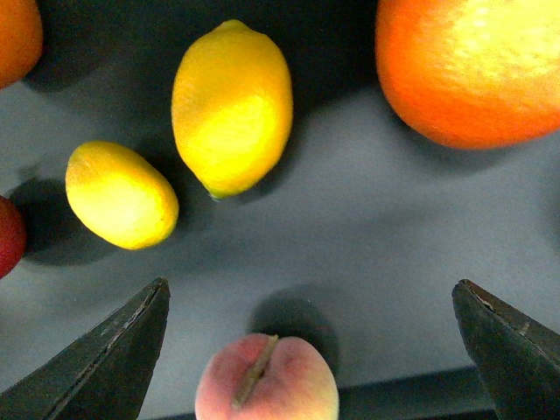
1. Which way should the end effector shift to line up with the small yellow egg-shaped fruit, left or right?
Left
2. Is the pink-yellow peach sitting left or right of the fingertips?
Left
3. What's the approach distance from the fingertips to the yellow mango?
About 9.1 centimetres
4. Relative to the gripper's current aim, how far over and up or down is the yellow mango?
3.1 centimetres left / 3.2 centimetres up
